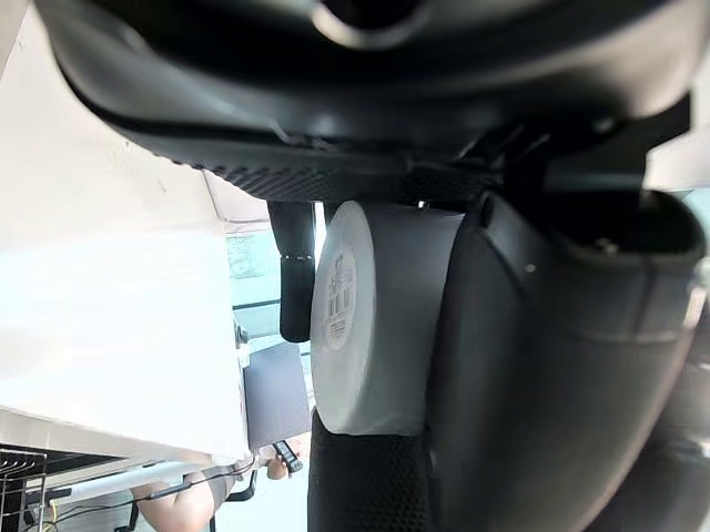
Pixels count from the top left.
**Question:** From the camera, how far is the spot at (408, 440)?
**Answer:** 8.0 cm

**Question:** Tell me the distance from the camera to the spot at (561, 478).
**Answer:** 5.1 cm

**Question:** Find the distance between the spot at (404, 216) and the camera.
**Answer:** 7.9 cm

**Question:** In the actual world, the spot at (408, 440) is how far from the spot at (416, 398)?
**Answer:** 1.6 cm

